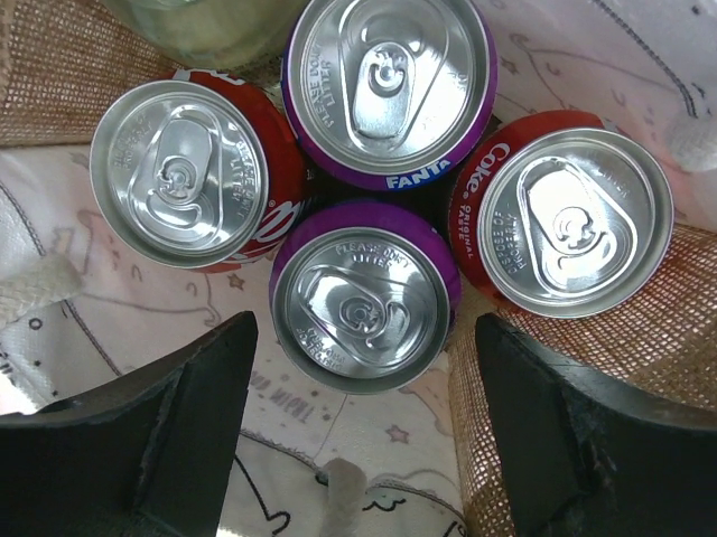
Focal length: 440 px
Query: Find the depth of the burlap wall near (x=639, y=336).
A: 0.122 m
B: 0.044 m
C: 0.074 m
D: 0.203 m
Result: A
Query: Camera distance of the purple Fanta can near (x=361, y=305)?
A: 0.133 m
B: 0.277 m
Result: A
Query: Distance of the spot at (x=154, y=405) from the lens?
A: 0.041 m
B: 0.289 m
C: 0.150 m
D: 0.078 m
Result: D
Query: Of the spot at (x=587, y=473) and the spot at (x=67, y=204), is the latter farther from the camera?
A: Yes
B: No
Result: A
